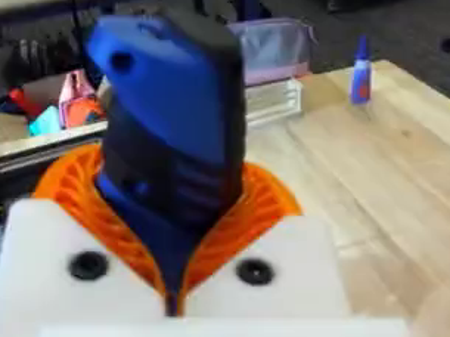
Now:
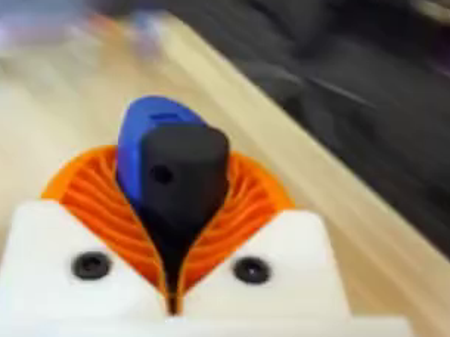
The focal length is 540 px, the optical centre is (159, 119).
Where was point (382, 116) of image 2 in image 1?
out of view
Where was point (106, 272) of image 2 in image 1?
on the gripper
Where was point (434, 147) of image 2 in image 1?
out of view
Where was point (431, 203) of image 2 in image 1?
out of view
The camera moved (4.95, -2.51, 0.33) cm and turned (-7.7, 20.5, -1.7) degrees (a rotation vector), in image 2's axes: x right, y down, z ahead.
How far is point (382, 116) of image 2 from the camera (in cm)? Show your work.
In image 1: out of view, so can't triangulate
Depth by eye ≈ 262.2 cm
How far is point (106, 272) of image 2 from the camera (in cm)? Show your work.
In image 1: it moves with the camera, so can't triangulate
Depth by eye ≈ 11.8 cm
